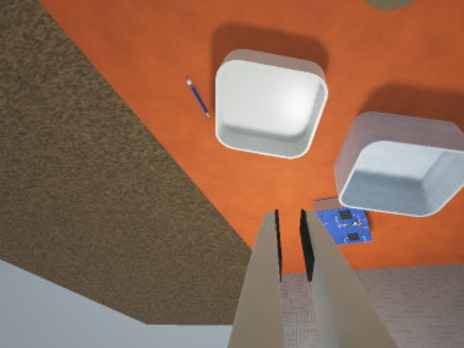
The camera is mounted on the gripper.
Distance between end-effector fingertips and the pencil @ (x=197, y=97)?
Estimated at 38.9 centimeters.
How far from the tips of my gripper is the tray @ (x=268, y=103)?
Around 36.0 centimeters to the tray @ (x=268, y=103).
